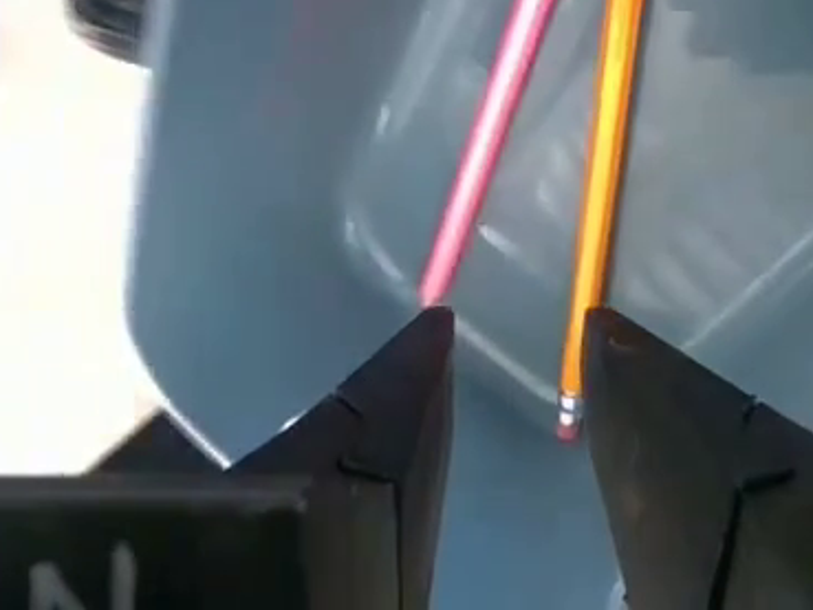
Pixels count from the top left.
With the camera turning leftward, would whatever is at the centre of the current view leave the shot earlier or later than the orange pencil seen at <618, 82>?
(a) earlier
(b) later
(b)
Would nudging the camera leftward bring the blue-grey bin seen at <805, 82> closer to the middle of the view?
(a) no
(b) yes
(a)
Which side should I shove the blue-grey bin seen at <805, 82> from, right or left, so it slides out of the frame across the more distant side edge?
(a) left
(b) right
(b)
